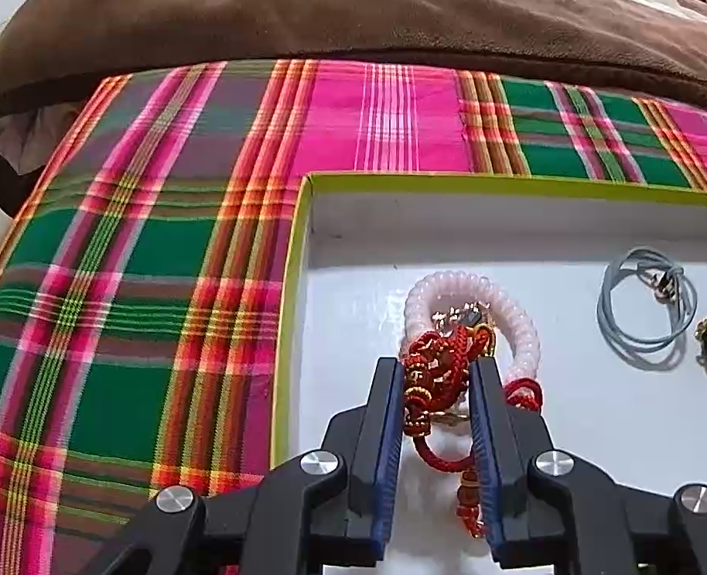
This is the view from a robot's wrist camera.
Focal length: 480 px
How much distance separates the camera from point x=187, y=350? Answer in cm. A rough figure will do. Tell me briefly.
17 centimetres.

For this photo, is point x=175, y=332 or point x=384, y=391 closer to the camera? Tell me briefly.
Point x=384, y=391, I think.

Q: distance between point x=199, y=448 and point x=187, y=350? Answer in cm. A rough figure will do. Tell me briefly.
About 4 centimetres apart.

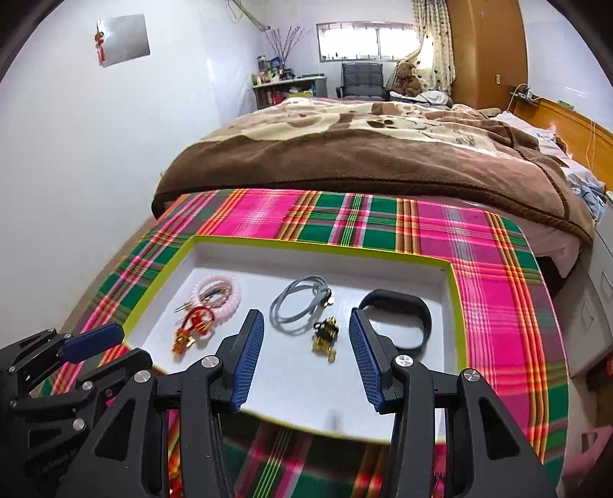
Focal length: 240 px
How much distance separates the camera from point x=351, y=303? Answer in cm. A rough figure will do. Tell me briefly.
20 centimetres.

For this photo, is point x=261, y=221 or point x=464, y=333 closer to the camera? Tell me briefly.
Point x=464, y=333, I think.

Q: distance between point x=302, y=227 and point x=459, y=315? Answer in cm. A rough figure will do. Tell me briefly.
About 21 centimetres apart.

